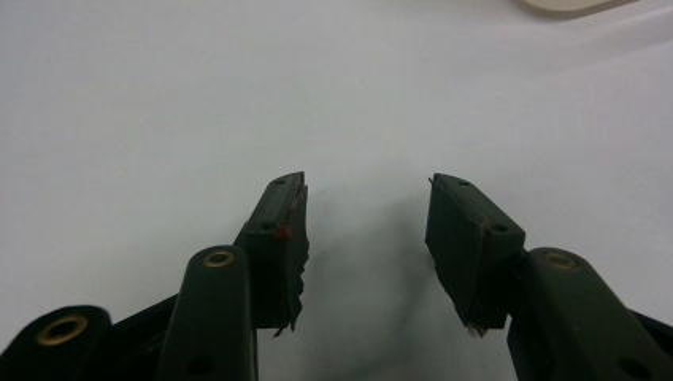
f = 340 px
Estimate the camera's range to the spot at pixel [562, 261].
Options: 0.065 m | 0.033 m
0.065 m
Need the camera-distance difference: the spot at pixel [56, 64] minus the spot at pixel [396, 142].
Options: 0.034 m | 0.054 m
0.054 m
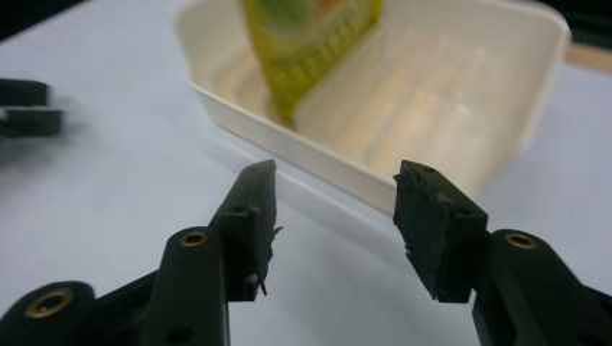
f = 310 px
Estimate the camera's range to the spot at pixel [23, 224].
Options: 0.233 m | 0.620 m | 0.380 m | 1.012 m
0.233 m
Need the camera-distance difference: the spot at pixel [195, 118] minus the spot at pixel [210, 188].
Options: 0.079 m | 0.242 m | 0.045 m | 0.138 m
0.045 m
